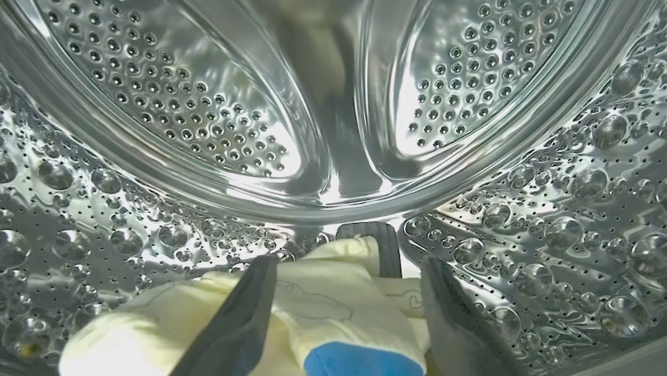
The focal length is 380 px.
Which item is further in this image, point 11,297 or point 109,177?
point 109,177

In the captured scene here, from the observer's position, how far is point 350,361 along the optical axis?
0.505 feet

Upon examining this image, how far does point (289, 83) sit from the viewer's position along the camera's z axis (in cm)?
34.7

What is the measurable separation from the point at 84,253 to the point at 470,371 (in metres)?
0.31

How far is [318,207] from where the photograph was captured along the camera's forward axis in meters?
0.42

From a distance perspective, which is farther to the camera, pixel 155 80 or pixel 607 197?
pixel 155 80

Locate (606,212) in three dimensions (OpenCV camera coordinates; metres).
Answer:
(0.189, 0.017, 0.249)

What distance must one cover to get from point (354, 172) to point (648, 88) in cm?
25.7

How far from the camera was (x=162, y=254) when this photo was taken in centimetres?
32.5

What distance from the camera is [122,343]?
0.497 ft

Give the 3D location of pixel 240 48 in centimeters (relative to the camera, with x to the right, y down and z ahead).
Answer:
(-7.8, -11.8, 32.8)

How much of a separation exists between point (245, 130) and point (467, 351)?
349 mm

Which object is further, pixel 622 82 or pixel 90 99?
pixel 90 99

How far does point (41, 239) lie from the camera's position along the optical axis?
0.27 meters

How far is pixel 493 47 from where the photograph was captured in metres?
0.33

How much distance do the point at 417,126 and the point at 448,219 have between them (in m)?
0.10

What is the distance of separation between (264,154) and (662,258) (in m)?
0.34

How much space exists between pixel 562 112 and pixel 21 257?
0.43 meters

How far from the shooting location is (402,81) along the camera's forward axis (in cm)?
35.3

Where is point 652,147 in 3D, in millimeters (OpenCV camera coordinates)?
(212, -28, 238)

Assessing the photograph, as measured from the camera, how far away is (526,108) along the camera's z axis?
347 millimetres
